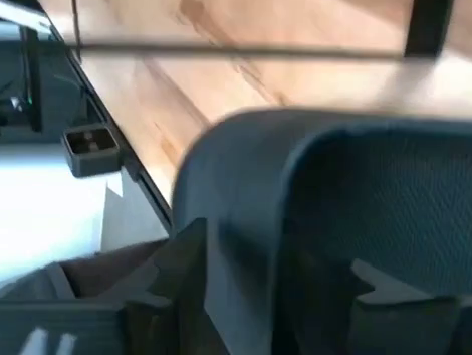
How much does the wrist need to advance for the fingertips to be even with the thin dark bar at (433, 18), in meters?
0.021
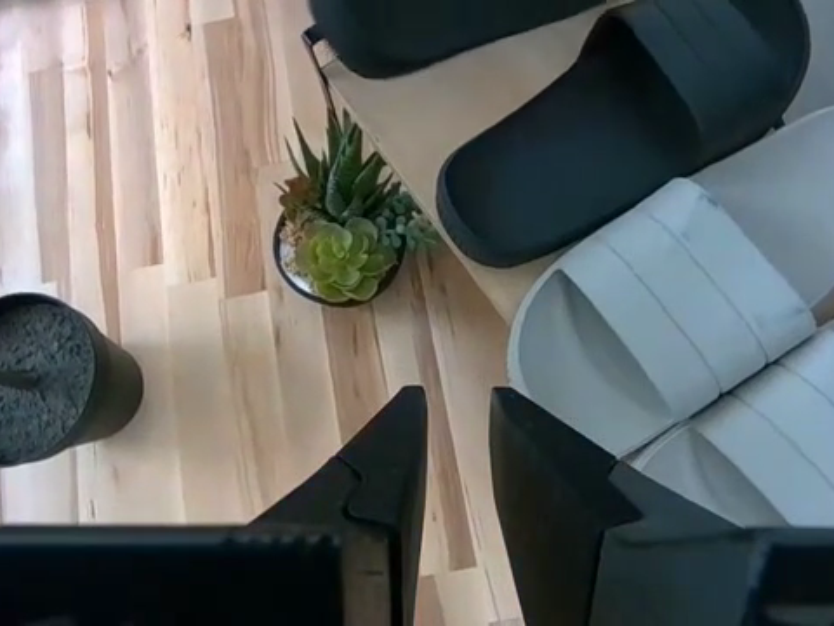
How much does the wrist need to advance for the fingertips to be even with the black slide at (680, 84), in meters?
0.199
